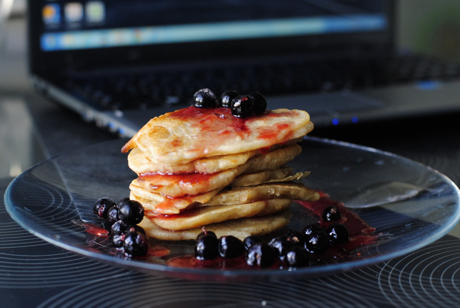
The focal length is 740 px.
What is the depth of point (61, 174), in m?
0.402
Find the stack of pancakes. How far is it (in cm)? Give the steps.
Pixel: (217, 171)
Opposite edges: (131, 183), (308, 173)
Size in pixels = √((308 − 131)² + (183 − 173)²) = 177 px
True size ≈ 8.8 cm
Depth = focal length × true size / size in pixels = 740 × 8.8 / 177 = 36.8 cm
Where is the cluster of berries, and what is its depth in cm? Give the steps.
Pixel: (276, 246)
Opposite edges: (195, 253), (347, 235)
Size in pixels = √((347 − 195)² + (253 − 235)²) = 153 px
True size ≈ 7.0 cm
Depth = focal length × true size / size in pixels = 740 × 7.0 / 153 = 33.9 cm
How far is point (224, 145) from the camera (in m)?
0.354
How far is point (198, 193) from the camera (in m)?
0.356
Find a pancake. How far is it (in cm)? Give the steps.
Pixel: (214, 134)
Opposite edges: (123, 146), (312, 124)
Size in pixels = √((312 − 123)² + (146 − 124)²) = 190 px
True size ≈ 9.5 cm
Depth = focal length × true size / size in pixels = 740 × 9.5 / 190 = 37.0 cm
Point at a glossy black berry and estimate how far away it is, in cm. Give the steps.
Pixel: (261, 255)
Opposite edges: (247, 255), (276, 256)
Size in pixels = √((276 − 247)² + (256 − 255)²) = 29 px
True size ≈ 1.3 cm
Depth = focal length × true size / size in pixels = 740 × 1.3 / 29 = 33.2 cm
